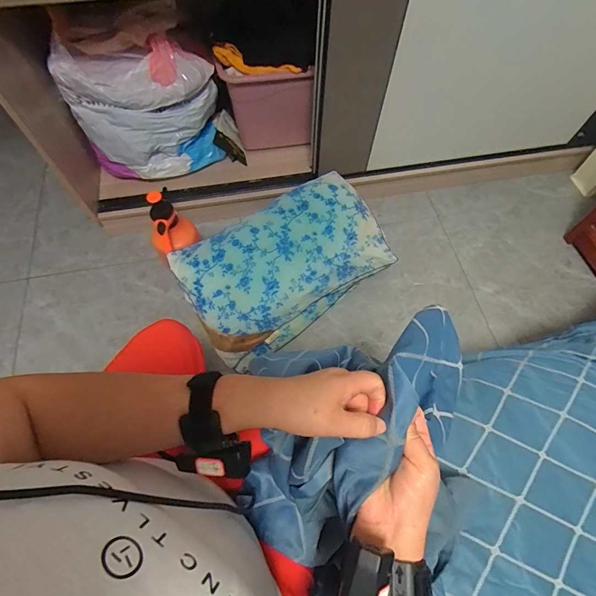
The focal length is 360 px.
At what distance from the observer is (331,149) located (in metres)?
1.237

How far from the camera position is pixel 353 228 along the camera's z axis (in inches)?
44.89

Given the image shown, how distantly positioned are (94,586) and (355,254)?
3.416 feet

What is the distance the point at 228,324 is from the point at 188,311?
273 mm

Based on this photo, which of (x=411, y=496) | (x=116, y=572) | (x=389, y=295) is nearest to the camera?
(x=116, y=572)

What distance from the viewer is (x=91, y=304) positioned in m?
1.326

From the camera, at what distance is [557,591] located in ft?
1.658

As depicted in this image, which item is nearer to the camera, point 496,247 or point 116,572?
point 116,572

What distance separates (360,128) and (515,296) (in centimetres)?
81.0

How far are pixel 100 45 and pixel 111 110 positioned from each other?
0.200 meters

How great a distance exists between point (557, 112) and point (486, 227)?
50.1 centimetres

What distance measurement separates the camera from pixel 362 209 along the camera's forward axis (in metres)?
1.172

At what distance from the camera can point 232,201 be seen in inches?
55.11

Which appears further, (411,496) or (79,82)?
(79,82)

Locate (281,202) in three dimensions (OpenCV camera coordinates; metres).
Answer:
(-0.054, -0.306, 1.150)

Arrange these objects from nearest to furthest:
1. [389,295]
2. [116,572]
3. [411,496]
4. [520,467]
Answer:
[116,572], [411,496], [520,467], [389,295]

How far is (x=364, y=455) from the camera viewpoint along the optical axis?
339mm

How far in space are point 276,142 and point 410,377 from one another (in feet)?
4.510

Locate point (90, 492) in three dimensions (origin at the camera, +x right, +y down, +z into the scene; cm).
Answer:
(-13.3, 12.4, 22.8)

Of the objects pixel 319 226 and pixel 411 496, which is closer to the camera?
pixel 411 496

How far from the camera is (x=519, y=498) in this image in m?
0.553

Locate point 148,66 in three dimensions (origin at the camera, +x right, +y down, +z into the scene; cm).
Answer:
(-46.6, -72.1, 111.3)

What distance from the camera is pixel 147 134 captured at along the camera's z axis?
124.7cm
